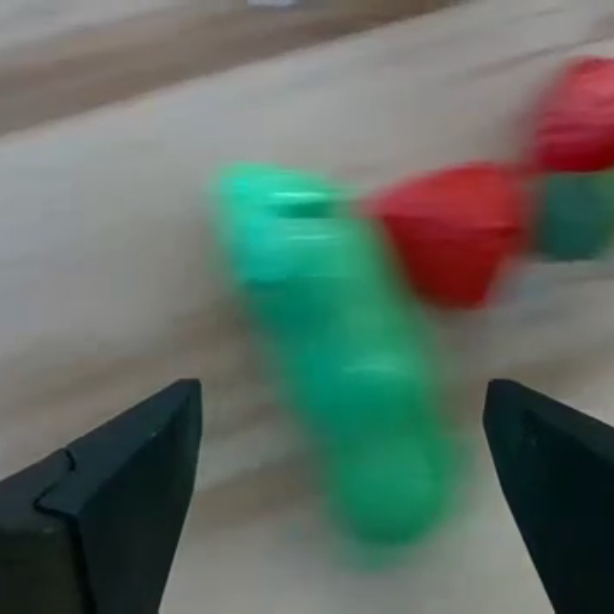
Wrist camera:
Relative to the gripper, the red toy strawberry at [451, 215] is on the right.
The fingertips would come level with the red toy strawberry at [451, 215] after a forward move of 1.3 cm.
